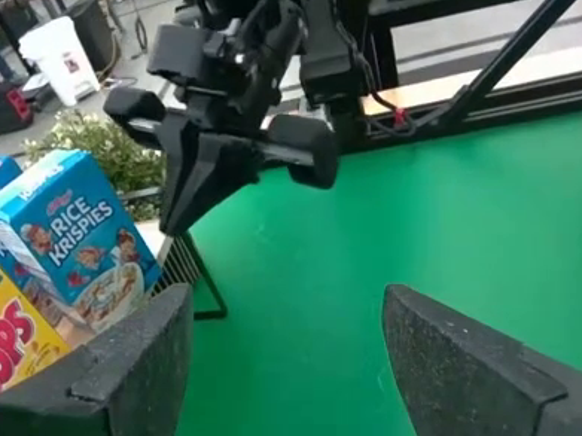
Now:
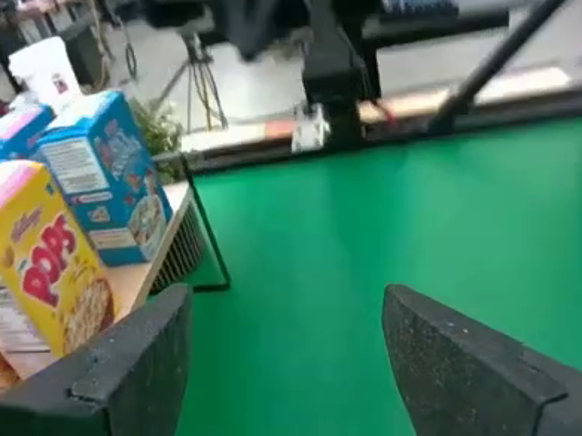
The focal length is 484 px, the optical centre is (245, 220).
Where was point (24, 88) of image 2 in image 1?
[36, 70]
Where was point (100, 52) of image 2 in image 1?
[110, 27]
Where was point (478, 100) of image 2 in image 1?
[497, 90]
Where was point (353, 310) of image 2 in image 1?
[354, 344]
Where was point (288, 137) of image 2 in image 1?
hidden
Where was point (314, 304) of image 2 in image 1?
[313, 336]
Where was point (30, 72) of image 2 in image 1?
[40, 54]
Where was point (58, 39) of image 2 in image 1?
[66, 18]
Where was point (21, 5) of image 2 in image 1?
out of view
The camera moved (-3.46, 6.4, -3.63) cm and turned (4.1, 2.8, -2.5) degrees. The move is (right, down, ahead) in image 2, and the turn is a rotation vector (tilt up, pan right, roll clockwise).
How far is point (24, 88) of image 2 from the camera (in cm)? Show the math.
Match in image 1: (36, 70)
Lens distortion: small
With the camera's turn undone = (36, 70) rotated by (-4.1, -2.8, 2.5) degrees = (18, 95)
Disparity in y = 95 - 88 = 7 px, too small to triangulate
Depth by eye ≈ 415.0 cm
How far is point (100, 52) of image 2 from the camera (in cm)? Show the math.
Match in image 1: (110, 27)
Lens distortion: small
With the camera's turn undone = (110, 27) rotated by (-4.1, -2.8, 2.5) degrees = (96, 58)
Disparity in y = 58 - 52 = 6 px, too small to triangulate
Depth by eye ≈ 455.0 cm
